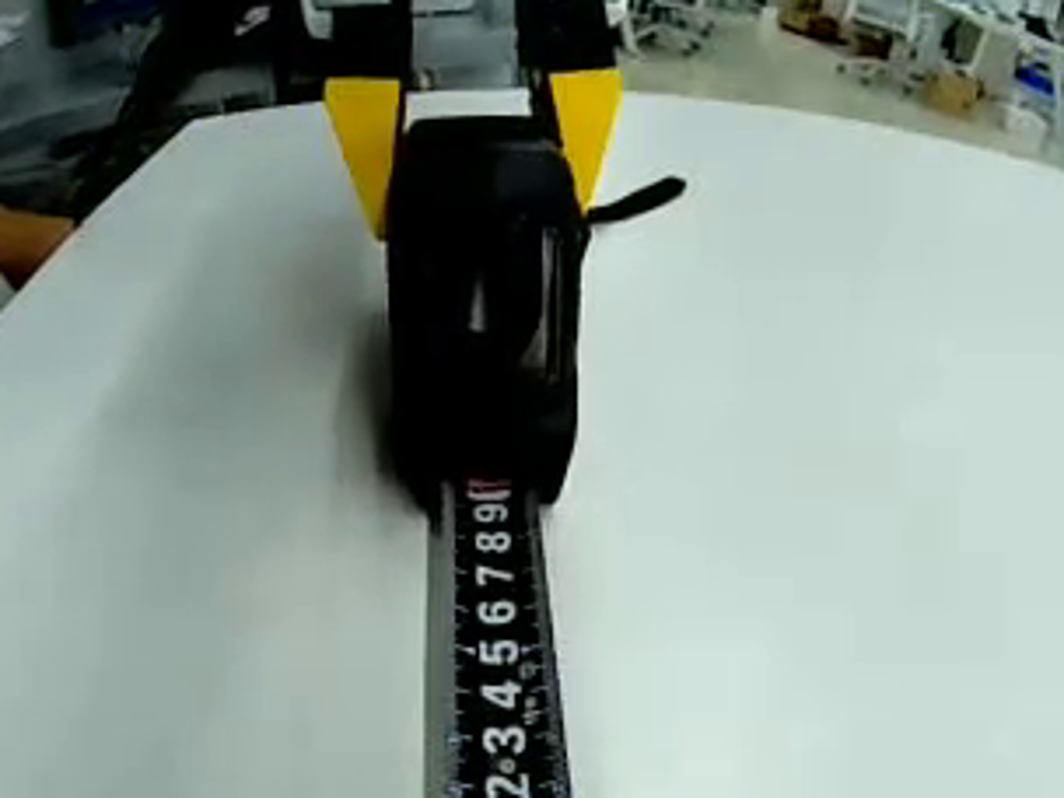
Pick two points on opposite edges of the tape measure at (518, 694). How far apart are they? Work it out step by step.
True size ≈ 2.1 cm
Endpoints: (451, 702), (559, 690)
Apparent size = √((559 − 451)² + (702 − 690)²) = 109 px
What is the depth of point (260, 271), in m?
0.290
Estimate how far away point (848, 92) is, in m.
3.269
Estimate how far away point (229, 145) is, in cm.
42.4
